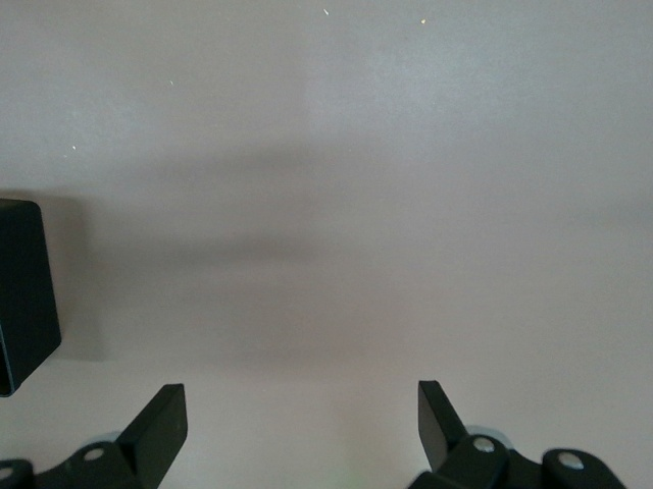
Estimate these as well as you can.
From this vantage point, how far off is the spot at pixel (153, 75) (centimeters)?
About 46.9 cm.
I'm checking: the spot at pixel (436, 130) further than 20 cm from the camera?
Yes
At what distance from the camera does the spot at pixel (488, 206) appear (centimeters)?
Roughly 49.7 cm.
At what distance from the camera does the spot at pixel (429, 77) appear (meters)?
Somewhere near 0.455 m.
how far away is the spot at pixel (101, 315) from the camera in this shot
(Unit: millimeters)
The depth is 575 mm.
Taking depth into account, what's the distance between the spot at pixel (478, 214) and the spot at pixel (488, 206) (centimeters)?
About 1.6 cm.
